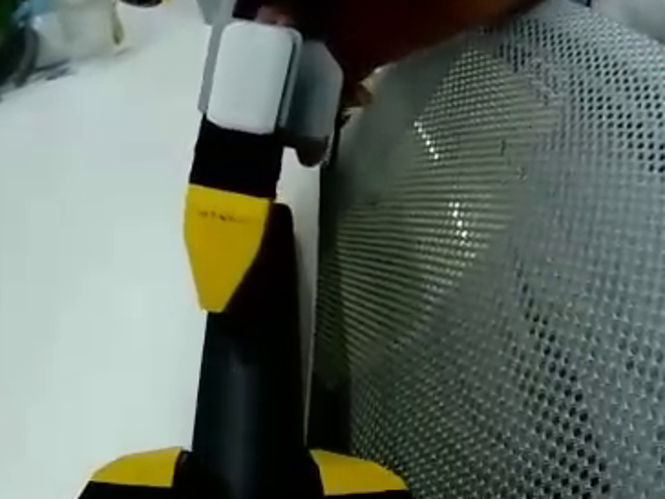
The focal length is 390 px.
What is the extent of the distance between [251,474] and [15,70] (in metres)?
0.61

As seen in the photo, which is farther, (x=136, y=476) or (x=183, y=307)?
(x=183, y=307)

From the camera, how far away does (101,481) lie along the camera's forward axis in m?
0.07

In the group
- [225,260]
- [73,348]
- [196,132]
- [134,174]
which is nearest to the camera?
[225,260]

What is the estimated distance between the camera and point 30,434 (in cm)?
10.2

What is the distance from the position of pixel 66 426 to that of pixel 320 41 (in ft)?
0.53

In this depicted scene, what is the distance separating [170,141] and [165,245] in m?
0.12

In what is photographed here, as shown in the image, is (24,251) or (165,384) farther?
(24,251)

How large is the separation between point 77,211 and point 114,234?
0.133 ft

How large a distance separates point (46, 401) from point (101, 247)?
0.09 meters

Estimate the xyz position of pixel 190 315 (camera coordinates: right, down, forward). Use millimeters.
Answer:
(-61, 29, 158)

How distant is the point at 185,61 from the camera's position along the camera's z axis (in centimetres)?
42.6

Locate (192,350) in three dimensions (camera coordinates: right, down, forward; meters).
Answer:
(-0.056, 0.041, 0.145)

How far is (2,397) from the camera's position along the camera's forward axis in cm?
10.9

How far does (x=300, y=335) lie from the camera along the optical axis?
14.5 cm

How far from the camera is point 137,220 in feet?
0.65

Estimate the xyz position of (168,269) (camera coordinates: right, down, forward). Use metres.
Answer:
(-0.079, 0.010, 0.175)

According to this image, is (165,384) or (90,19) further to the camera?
(90,19)

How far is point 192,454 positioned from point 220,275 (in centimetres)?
5.5

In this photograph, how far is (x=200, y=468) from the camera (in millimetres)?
92

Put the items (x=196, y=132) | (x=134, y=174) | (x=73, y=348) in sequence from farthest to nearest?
(x=196, y=132), (x=134, y=174), (x=73, y=348)

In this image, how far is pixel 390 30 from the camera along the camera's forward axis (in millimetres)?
134

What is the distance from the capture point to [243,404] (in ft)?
0.35
